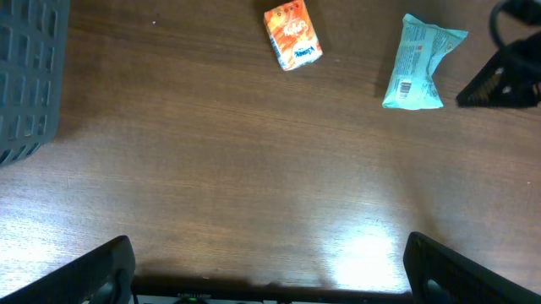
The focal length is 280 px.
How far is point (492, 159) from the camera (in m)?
0.445
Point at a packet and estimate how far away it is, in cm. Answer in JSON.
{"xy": [428, 41], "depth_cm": 36.4}
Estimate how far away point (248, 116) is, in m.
0.375
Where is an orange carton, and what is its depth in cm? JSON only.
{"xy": [288, 24], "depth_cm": 34.0}
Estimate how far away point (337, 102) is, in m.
0.392
